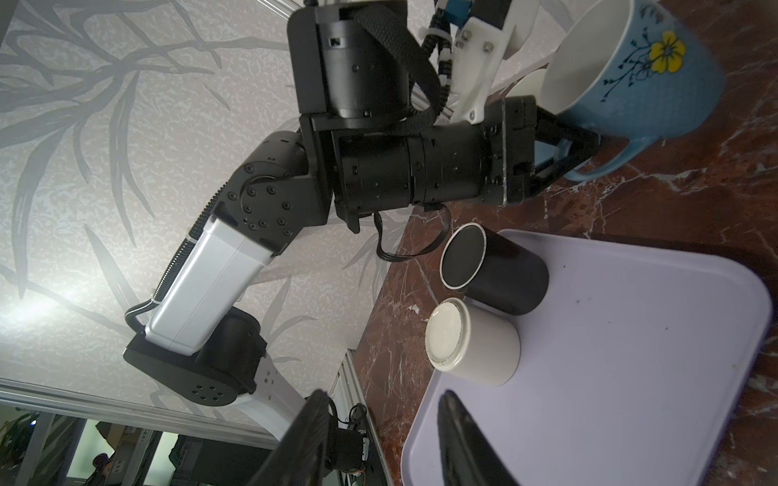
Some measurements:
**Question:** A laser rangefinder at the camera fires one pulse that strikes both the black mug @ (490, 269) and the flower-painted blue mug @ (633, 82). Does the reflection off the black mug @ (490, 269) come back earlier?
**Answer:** no

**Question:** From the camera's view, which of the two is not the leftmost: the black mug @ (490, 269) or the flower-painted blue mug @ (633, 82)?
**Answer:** the flower-painted blue mug

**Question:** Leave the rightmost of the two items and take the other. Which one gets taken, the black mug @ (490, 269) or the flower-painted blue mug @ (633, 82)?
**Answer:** the black mug

